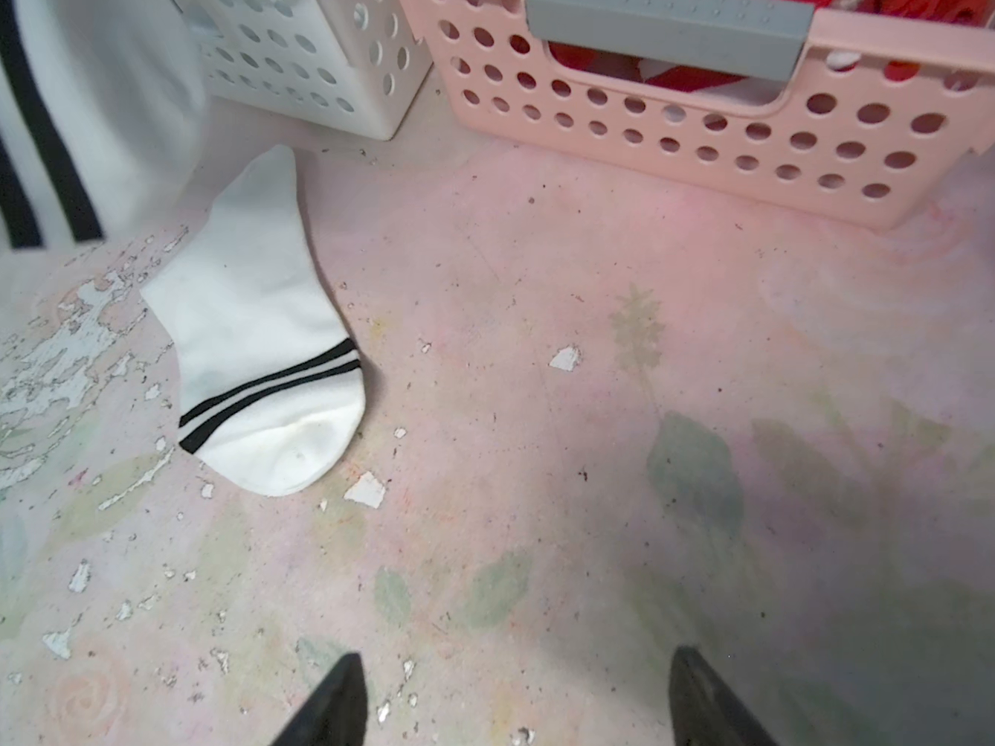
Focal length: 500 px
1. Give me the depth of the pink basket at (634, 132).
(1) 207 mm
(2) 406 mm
1
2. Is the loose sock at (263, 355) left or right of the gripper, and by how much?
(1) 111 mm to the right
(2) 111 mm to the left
2
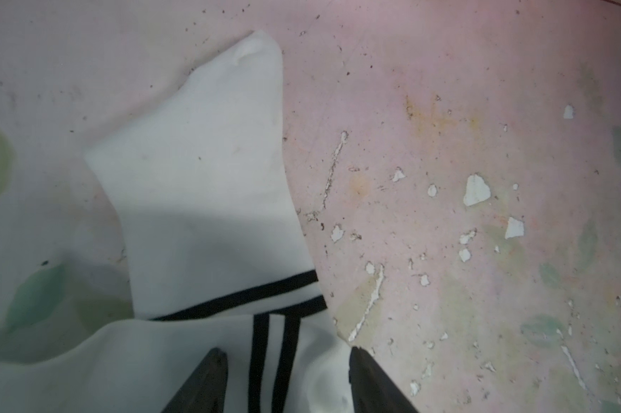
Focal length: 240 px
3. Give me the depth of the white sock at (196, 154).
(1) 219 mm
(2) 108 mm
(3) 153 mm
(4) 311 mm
2
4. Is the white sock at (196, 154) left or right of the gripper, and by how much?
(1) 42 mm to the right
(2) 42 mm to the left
2
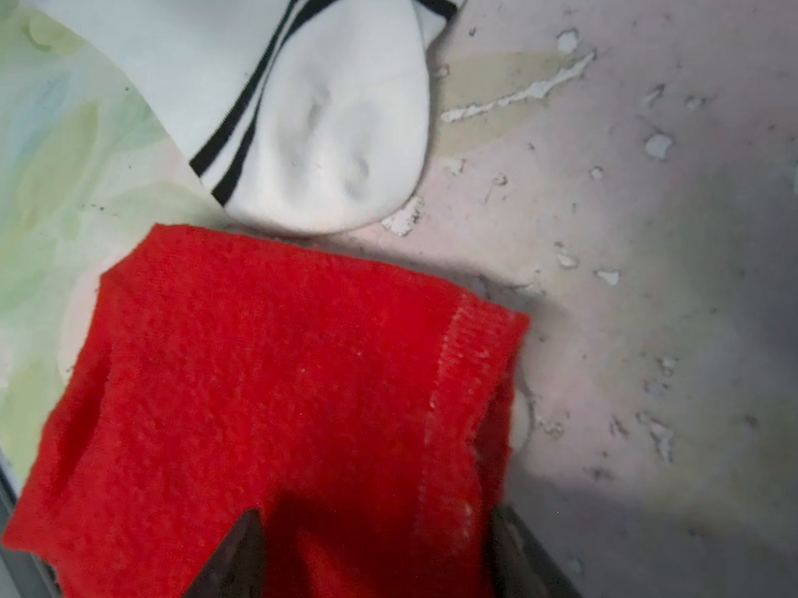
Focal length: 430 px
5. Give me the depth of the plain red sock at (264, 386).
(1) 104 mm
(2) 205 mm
1
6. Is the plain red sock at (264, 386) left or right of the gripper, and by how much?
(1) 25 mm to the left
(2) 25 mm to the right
1
